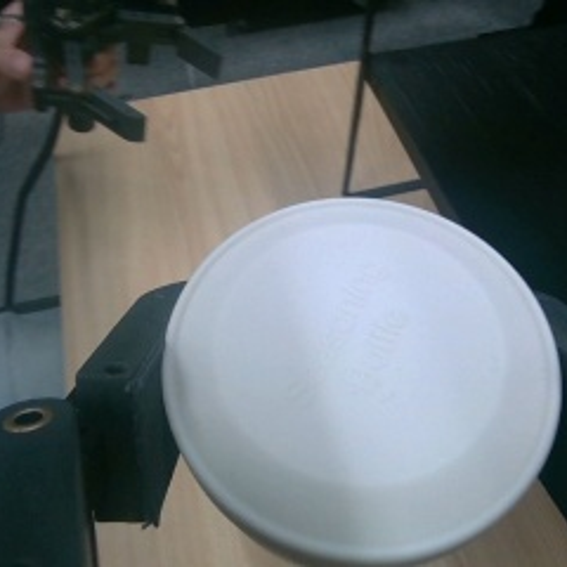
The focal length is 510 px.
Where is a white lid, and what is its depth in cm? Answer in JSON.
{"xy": [362, 367], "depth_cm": 8.8}
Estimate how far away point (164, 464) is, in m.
0.088
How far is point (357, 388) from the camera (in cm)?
8.6
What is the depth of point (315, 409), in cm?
8.5
